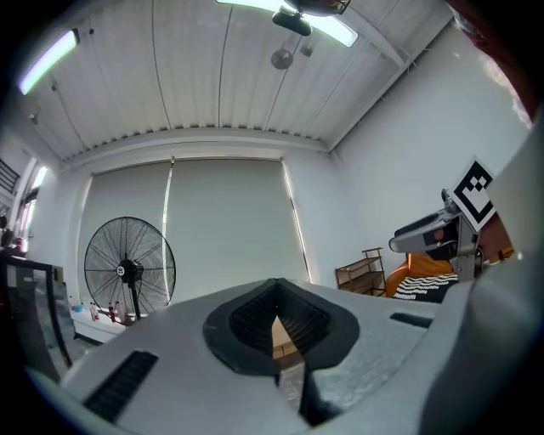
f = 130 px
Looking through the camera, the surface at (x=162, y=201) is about 135.0 cm away.
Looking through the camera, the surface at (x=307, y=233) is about 167.4 cm away.
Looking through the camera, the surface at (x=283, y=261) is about 159.8 cm away.
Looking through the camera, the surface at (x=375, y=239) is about 166.6 cm away.
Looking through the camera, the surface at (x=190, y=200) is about 147.4 cm away.
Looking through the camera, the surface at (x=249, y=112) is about 152.8 cm away.
